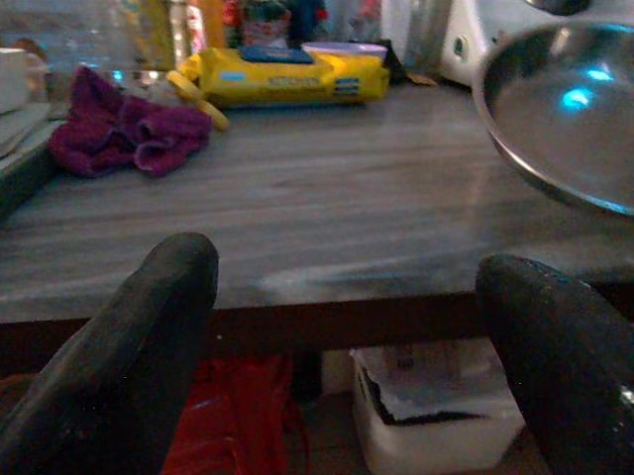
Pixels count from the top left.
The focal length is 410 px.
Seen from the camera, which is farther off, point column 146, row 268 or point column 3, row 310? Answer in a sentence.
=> That would be point column 3, row 310.
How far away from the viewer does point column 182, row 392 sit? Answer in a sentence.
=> Point column 182, row 392 sits about 80 mm away.
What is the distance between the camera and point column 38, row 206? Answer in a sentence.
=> I'd estimate 257 mm.
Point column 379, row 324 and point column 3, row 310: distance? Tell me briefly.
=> approx 185 mm
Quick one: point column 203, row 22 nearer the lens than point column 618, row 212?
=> no
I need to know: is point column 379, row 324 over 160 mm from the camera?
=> yes
